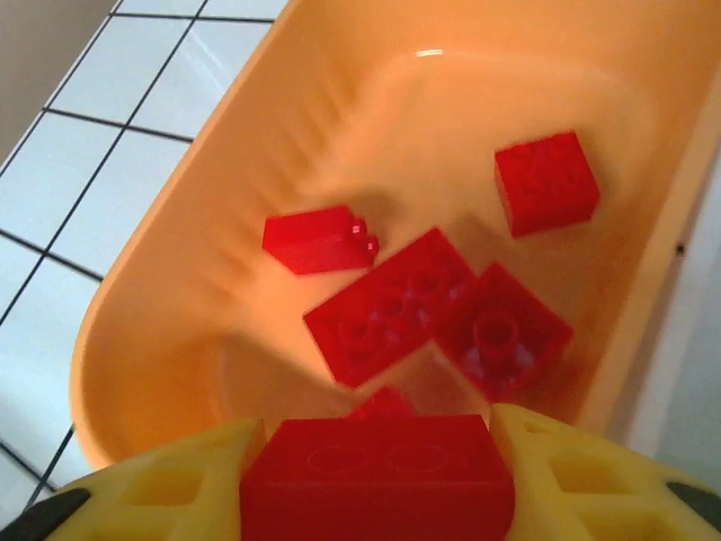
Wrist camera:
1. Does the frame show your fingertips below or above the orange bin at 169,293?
below
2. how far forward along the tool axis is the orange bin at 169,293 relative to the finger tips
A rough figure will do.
about 9 cm
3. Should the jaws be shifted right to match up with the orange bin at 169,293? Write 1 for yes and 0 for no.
0
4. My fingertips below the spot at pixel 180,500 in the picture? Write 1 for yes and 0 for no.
0
